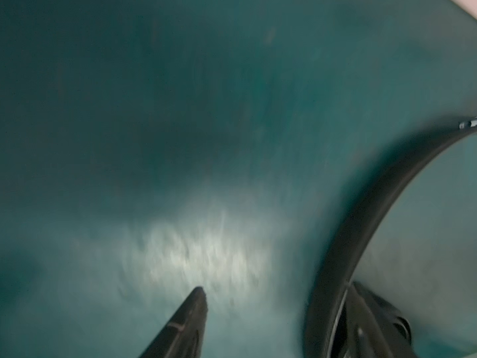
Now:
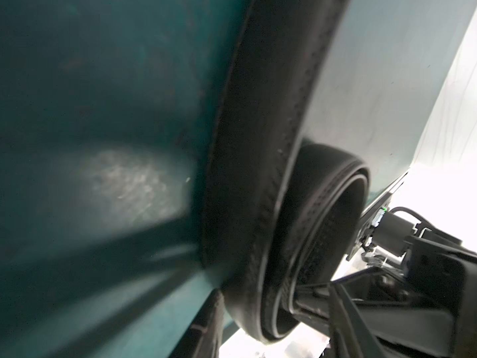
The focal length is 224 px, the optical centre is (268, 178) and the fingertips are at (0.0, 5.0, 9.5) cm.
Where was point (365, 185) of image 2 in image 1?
[406, 331]
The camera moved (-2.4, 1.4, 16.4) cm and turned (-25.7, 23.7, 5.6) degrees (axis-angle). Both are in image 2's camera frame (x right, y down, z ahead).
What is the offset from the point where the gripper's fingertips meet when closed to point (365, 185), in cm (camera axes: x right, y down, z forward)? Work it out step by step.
In image 1: (406, 331)
Lens distortion: small
Without the rotation = (406, 331) rotated by (25.7, -23.7, -5.6) degrees = (294, 195)
Shift in x = 294 - 365 = -71 px
Pixels from centre = 294 - 268 = 26 px
Depth = (focal length * move right - pixels from centre * move ahead) / shift = (224 * (-2.4) - 26 * 16.4) / (-71) = (-537.6 - 426.4) / (-71) = -964 / (-71) = 13.6 cm
Right of the camera = (x - centre x) * depth / focal length = (365 - 268) * 13.6 / 224 = 5.9 cm
Down from the camera = (y - centre y) * depth / focal length = (185 - 178) * 13.6 / 224 = 0.4 cm
From the fingertips = (right, down, depth) - fingertips = (5.9, 0.4, 13.6) - (0.0, 5.0, 9.5) = (5.9, -4.6, 4.1) cm
Would the fingertips close on that exact spot? no
